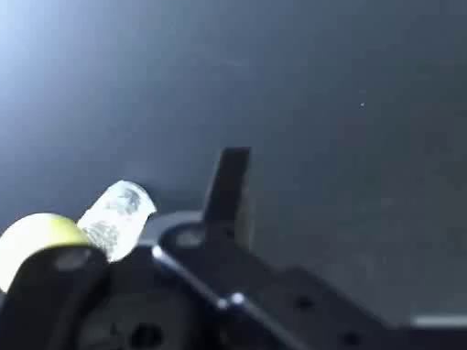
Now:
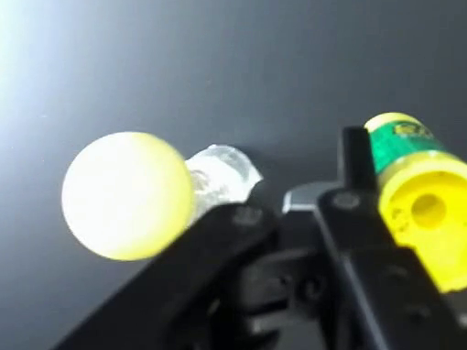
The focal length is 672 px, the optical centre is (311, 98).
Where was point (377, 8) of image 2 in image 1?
[260, 104]
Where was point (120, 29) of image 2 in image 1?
[55, 83]
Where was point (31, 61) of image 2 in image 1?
out of view
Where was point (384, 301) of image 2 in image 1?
on the gripper
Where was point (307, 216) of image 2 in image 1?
on the gripper
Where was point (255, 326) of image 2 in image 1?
on the gripper
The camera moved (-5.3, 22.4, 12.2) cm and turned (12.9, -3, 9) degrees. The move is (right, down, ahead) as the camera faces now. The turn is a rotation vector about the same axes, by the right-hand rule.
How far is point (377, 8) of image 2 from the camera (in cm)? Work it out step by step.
Same point in image 1: (260, 104)
Lens distortion: small
With the camera's turn undone = (260, 104) rotated by (-12.9, 3, -9) degrees = (308, 263)
Disparity in y = 263 − 8 = 255 px
Pixels from centre = 263 − 98 = 165 px
Depth = (focal length × move down − pixels from centre × move ahead) ÷ disparity = (672 × 22.4 − 165 × 12.2) ÷ 255 = (15052.8 − 2013) ÷ 255 = 13039.8 ÷ 255 = 51.1 cm
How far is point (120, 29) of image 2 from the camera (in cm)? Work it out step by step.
Same point in image 1: (55, 83)
Lens distortion: small
With the camera's turn undone = (55, 83) rotated by (-12.9, 3, -9) degrees = (101, 273)
Disparity in y = 273 − 29 = 244 px
Pixels from centre = 273 − 98 = 175 px
Depth = (focal length × move down − pixels from centre × move ahead) ÷ disparity = (672 × 22.4 − 175 × 12.2) ÷ 244 = (15052.8 − 2135) ÷ 244 = 12917.8 ÷ 244 = 52.9 cm
